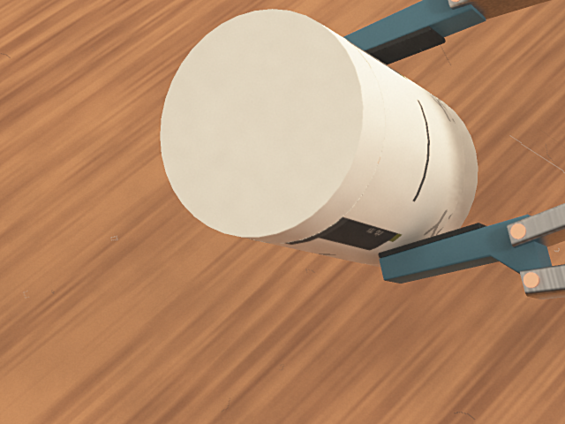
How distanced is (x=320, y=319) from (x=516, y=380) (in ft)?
0.314

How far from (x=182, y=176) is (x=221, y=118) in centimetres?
2.0

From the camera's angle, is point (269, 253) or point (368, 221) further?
point (269, 253)

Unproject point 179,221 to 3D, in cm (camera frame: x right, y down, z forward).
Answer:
(-5.2, 0.5, 56.1)

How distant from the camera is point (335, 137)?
11.57 inches

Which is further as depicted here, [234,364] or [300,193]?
[234,364]

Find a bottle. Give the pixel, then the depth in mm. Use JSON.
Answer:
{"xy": [312, 142], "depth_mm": 297}

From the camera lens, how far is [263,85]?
0.306 meters

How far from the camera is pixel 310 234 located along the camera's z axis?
0.309 metres

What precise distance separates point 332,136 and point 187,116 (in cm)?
4.7

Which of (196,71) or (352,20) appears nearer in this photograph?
(196,71)

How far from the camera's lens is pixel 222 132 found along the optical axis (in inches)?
12.24

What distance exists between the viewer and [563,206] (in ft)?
1.059

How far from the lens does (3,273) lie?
0.540 m

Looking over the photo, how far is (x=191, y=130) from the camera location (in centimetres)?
31.6

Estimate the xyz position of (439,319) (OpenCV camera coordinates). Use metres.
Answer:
(0.075, 0.051, 0.528)

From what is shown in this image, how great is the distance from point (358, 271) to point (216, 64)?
24.7 cm

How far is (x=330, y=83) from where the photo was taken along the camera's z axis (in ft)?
0.973
